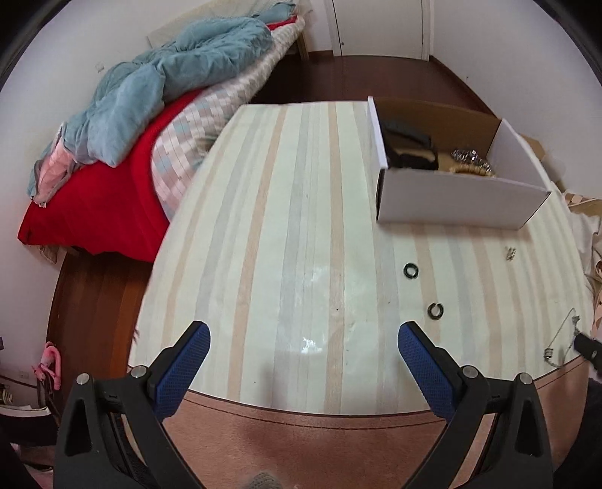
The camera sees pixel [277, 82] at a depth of 1.396m.
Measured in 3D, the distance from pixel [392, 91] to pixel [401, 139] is 1.383m.
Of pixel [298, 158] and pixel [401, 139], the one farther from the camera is pixel [298, 158].
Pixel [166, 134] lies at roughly 0.333m from the camera.
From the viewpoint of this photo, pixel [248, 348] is 0.182m away.
